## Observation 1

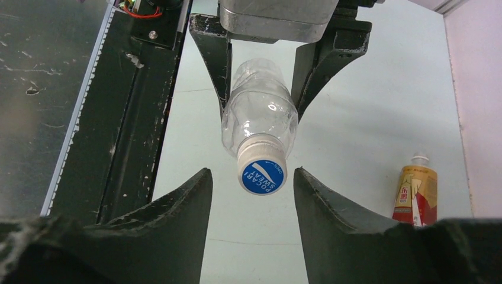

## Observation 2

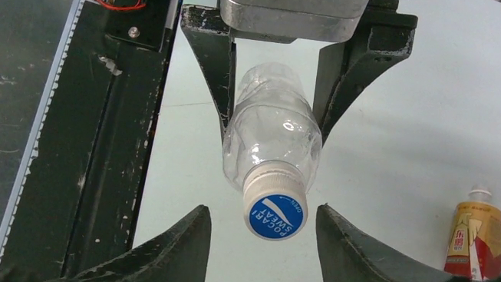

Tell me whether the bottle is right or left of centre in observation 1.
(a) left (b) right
b
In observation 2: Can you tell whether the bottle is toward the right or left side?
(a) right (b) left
a
